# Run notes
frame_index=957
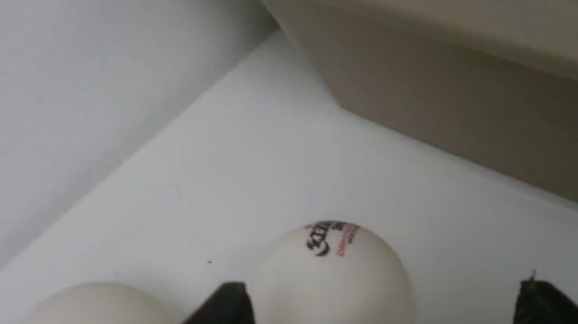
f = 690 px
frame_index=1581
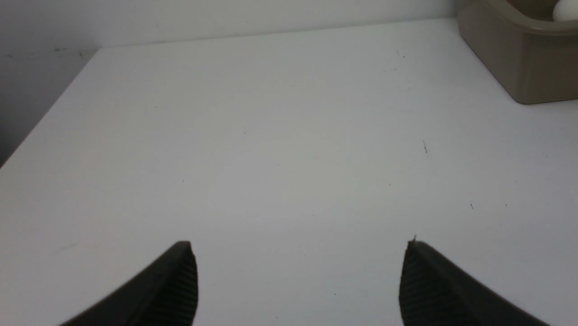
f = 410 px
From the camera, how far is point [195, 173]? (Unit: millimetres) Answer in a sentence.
It's about 349 millimetres away.
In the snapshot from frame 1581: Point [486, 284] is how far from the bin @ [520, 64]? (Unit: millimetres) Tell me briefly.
roughly 202 millimetres
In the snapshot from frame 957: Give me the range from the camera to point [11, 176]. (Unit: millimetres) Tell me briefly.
216 millimetres, roughly.
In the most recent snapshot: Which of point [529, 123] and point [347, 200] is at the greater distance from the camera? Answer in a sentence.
The more distant is point [529, 123].
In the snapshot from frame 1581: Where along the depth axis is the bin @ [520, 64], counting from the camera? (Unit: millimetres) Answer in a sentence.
Its depth is about 348 millimetres.
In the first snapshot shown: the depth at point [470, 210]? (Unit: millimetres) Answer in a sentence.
I'd say 192 millimetres.
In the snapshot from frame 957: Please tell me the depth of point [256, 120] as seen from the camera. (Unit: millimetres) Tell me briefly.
About 237 millimetres.
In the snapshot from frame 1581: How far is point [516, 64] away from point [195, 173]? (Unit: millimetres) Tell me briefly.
Just about 292 millimetres.
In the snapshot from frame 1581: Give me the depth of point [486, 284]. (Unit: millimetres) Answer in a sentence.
It's 249 millimetres away.
